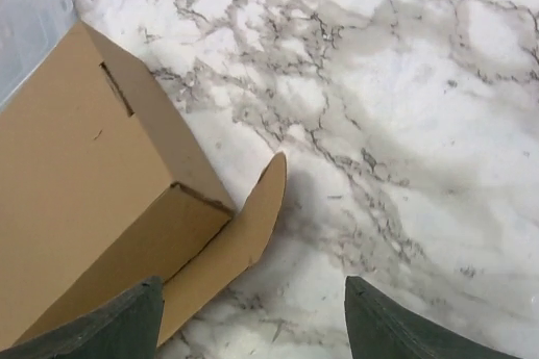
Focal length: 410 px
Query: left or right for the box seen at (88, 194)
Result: left
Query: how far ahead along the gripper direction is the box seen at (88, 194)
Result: approximately 91 millimetres
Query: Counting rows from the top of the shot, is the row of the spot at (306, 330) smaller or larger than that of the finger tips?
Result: larger
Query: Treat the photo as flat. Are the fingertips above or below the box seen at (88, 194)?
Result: below
